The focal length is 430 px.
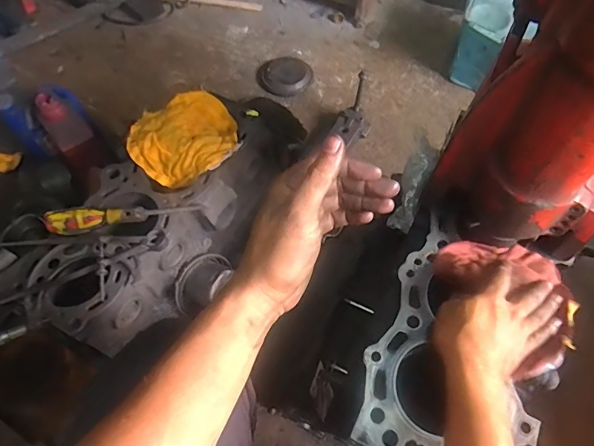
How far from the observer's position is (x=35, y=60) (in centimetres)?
112.2

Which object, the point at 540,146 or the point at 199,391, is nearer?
the point at 199,391

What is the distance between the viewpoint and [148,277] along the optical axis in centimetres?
61.2

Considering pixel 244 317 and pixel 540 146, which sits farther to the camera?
pixel 540 146

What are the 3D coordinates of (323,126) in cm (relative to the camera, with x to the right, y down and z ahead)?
(6.4, -22.6, 100.2)

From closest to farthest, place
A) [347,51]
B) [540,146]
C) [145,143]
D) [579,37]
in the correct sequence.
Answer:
[579,37] → [540,146] → [145,143] → [347,51]

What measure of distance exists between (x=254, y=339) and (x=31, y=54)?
1143mm

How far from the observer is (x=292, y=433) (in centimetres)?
71.1

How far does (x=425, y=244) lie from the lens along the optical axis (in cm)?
50.8

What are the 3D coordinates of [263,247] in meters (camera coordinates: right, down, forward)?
(-0.022, 0.017, 0.294)

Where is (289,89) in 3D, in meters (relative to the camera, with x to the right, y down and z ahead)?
(-0.016, -0.325, 1.054)

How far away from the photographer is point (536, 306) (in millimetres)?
433

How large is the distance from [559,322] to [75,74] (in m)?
1.20

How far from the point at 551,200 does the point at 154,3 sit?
3.865ft

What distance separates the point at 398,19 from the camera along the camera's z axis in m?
1.21

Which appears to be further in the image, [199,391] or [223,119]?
[223,119]

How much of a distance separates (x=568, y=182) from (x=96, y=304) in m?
0.53

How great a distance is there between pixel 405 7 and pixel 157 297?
1.08m

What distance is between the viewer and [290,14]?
121.3 centimetres

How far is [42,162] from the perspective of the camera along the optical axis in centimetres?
90.8

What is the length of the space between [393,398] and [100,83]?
107.9 cm

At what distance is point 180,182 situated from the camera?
649 millimetres

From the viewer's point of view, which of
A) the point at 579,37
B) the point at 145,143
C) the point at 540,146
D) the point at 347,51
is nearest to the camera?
the point at 579,37
